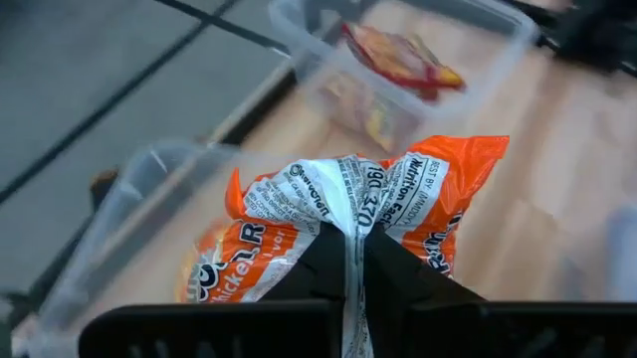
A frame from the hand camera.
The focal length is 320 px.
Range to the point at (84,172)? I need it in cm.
145.0cm
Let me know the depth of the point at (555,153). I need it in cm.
43.8cm
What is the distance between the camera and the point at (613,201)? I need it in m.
0.401m
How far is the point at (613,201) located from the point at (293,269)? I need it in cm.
49.8cm
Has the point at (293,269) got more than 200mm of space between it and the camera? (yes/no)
no
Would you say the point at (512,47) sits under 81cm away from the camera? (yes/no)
yes
